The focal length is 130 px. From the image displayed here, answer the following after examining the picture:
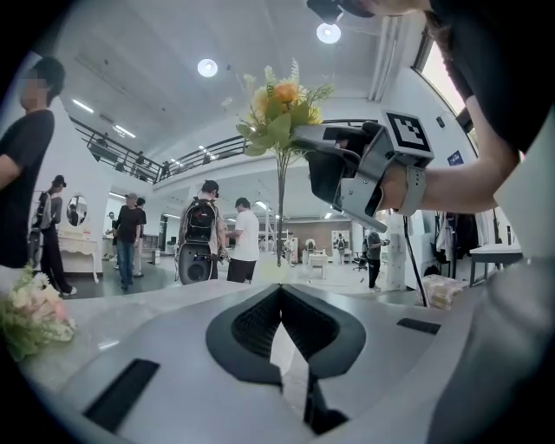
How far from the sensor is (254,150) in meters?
0.190

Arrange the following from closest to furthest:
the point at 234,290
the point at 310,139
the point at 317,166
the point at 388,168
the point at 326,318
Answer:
1. the point at 326,318
2. the point at 388,168
3. the point at 310,139
4. the point at 317,166
5. the point at 234,290

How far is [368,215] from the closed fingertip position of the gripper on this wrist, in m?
0.110

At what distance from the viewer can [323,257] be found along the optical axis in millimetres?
4247

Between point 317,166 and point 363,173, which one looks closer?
point 363,173

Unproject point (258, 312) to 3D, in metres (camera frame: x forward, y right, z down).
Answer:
(0.074, -0.013, 0.059)

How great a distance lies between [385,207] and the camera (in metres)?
0.129

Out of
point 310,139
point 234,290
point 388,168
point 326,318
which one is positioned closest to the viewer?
point 326,318

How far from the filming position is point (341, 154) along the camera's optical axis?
14.0 cm

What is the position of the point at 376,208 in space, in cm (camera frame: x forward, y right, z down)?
(12.5, 10.8, -1.4)

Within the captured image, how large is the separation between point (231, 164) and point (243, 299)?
3.108 meters

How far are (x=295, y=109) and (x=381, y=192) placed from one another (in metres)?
0.149

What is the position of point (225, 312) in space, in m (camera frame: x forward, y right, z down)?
(0.061, -0.029, 0.051)

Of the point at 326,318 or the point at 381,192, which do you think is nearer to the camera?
the point at 326,318

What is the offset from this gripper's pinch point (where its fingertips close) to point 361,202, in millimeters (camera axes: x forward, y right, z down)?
(17, 81, -73)

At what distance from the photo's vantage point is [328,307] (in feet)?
0.217

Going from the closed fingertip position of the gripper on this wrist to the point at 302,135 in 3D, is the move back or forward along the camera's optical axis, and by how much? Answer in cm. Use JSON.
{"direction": "forward", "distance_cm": 3.9}

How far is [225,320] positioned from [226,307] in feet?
0.040

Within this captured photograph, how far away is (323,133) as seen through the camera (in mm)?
136

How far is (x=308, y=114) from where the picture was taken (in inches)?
5.67

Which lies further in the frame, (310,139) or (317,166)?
(317,166)

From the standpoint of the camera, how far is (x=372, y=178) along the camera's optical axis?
0.115 m

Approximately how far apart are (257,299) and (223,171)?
3.243 metres

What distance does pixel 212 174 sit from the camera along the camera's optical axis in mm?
2879

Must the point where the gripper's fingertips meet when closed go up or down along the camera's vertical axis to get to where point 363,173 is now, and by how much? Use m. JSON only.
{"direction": "up", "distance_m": 0.103}

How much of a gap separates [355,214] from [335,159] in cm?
8.4

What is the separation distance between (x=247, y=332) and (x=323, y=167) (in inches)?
7.87
